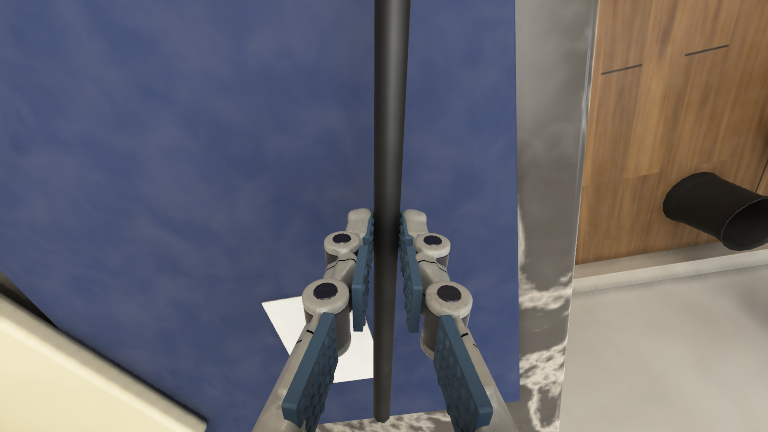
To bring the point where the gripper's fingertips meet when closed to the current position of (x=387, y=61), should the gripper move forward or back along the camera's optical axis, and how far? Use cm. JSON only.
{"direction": "back", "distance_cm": 2.8}

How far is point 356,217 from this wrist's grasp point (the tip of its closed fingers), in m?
0.020

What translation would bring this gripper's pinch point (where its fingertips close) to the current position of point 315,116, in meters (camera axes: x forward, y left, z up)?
(0.078, 0.052, 0.089)

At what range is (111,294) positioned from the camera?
29.9cm

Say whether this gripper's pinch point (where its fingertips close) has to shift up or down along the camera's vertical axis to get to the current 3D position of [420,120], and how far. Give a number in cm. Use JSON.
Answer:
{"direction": "up", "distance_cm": 8.6}

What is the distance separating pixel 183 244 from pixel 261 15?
0.676ft

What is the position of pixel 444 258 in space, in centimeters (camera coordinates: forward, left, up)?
(11.9, -2.5, -1.7)

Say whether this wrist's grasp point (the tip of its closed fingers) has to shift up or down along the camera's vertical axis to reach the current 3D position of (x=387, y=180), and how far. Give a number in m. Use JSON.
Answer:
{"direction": "up", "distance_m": 0.031}

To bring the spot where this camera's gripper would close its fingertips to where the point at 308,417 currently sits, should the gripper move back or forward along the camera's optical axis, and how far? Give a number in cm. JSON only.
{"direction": "back", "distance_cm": 6.9}

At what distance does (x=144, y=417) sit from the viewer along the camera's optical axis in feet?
1.156

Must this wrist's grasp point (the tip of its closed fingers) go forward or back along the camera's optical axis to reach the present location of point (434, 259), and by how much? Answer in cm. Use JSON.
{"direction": "back", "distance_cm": 2.5}

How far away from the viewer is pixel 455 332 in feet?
0.266

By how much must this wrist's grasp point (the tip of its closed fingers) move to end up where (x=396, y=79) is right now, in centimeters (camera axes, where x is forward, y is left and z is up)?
(-2.6, -0.4, 6.8)

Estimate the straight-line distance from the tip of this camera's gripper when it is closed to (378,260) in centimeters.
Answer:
1.8

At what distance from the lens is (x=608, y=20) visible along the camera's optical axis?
0.909 m

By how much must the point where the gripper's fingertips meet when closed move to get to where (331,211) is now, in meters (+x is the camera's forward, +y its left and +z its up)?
(0.114, 0.047, 0.018)

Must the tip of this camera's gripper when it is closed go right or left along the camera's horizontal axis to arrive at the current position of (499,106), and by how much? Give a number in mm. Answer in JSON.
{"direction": "right", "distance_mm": 83}

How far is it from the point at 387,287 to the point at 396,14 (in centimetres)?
12.6

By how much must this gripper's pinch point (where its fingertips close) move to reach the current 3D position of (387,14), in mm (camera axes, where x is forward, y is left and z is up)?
(-35, 0, 87)
